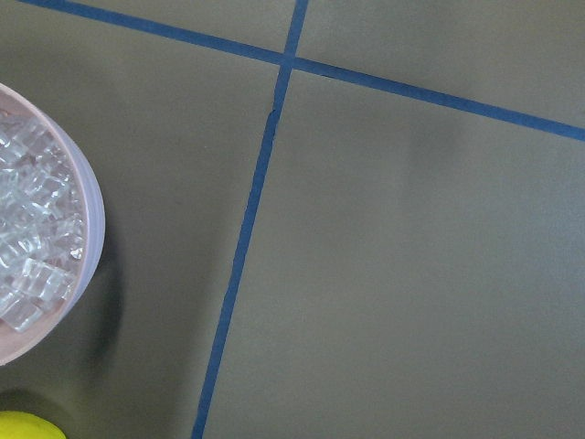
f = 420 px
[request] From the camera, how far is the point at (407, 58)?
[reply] 35.7 centimetres
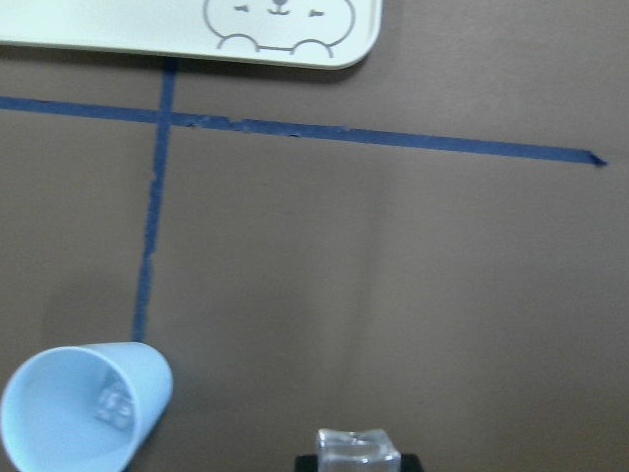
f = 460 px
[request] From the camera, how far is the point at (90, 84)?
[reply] 34.8 centimetres
